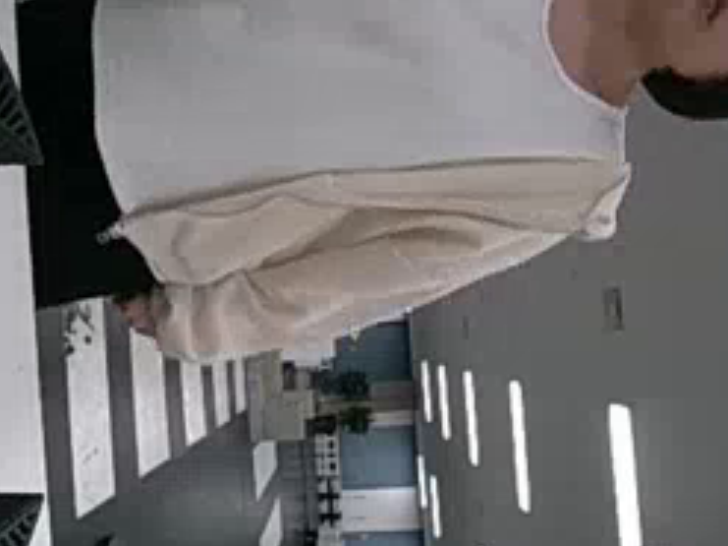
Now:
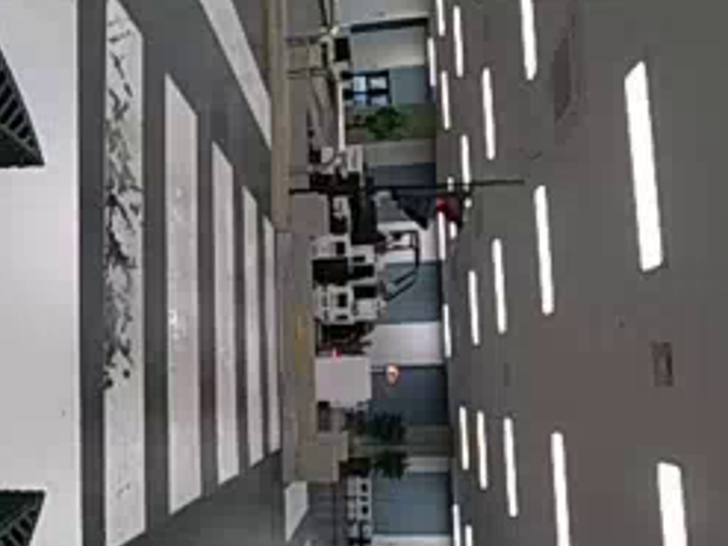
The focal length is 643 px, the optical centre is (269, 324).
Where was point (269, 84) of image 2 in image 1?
hidden
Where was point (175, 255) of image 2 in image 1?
hidden
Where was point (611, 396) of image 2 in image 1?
[565, 344]
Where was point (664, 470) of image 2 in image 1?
[615, 412]
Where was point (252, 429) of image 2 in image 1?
[217, 391]
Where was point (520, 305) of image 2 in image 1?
hidden
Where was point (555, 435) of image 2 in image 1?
[513, 385]
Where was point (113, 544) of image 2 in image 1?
[83, 508]
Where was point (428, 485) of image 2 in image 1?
[394, 439]
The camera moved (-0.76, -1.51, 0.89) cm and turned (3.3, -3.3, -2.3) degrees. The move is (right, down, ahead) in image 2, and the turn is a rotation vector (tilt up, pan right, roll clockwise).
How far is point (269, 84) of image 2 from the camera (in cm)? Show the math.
Same point in image 1: hidden, so can't triangulate
Depth ≈ 667.2 cm
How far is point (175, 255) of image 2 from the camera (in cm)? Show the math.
Same point in image 1: hidden, so can't triangulate
Depth ≈ 334.4 cm
